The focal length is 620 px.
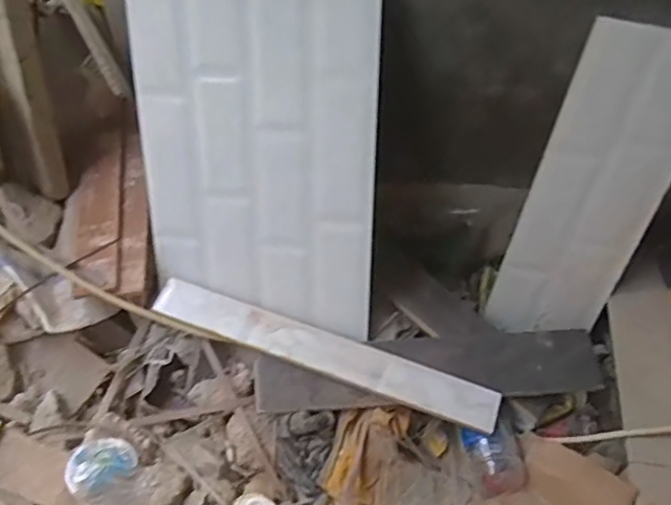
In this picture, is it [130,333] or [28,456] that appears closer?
[28,456]

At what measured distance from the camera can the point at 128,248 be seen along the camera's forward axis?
2.331 feet

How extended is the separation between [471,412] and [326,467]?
0.547 ft

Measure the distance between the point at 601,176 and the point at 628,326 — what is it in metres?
0.186

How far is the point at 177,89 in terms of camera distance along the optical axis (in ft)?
2.100

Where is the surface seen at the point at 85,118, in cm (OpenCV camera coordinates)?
(-34.3, -18.1, 86.9)

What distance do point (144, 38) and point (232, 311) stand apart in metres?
0.292

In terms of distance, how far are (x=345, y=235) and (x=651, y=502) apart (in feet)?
1.337

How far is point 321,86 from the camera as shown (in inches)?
23.98

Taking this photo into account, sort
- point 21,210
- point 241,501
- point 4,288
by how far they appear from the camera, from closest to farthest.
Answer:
point 241,501 → point 4,288 → point 21,210

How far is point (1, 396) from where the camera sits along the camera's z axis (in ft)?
2.248

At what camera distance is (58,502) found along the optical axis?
0.627m

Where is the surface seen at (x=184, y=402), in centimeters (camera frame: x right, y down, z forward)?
(-17.4, 17.4, 70.1)

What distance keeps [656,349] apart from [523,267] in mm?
175

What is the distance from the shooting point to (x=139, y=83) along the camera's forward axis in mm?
647

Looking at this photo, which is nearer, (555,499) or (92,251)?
(555,499)

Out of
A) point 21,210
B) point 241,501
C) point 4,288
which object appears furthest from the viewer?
point 21,210

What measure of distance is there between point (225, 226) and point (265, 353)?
145 mm

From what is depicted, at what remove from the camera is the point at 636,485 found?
60.2cm

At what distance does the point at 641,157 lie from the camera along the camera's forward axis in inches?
25.43

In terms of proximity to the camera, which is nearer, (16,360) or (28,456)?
(28,456)

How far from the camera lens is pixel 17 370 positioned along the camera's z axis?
0.699m

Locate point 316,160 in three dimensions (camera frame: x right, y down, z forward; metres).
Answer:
(-0.019, -0.091, 0.637)
